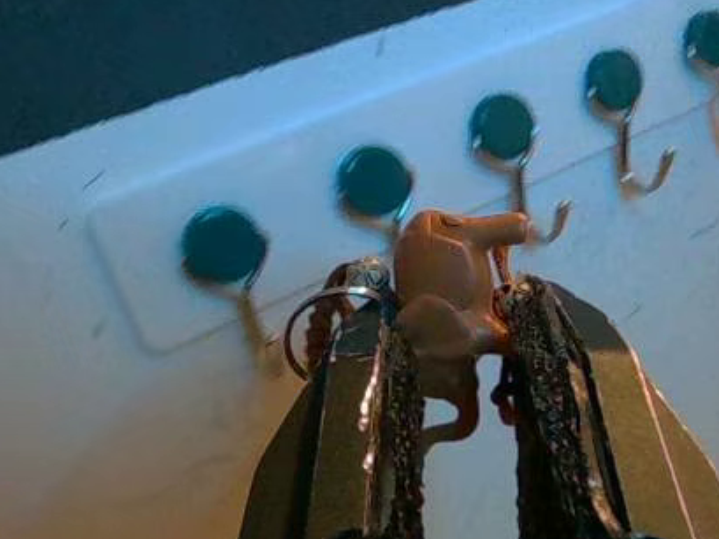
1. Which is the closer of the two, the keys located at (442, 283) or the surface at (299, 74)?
The keys located at (442, 283).
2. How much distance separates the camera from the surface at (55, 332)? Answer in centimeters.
15.9cm.
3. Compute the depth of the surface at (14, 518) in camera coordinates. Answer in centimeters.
16.2cm.
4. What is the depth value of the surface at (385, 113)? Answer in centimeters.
17.5cm.
